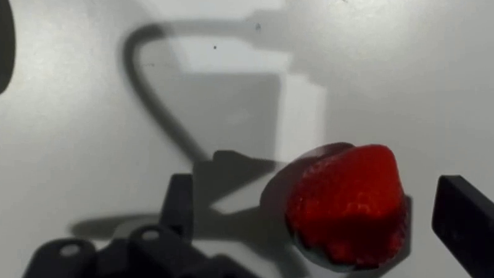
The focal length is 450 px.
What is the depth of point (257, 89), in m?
0.187
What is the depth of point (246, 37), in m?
0.183
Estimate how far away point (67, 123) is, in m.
0.187
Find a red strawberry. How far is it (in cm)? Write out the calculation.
Location: (351, 196)
Opposite edges: (285, 219), (404, 201)
Size in the image = √((404 − 285)² + (219 − 201)²) = 120 px
Physical size ≈ 4.4 cm
Depth = focal length × physical size / size in the image = 450 × 4.4 / 120 = 16.5 cm
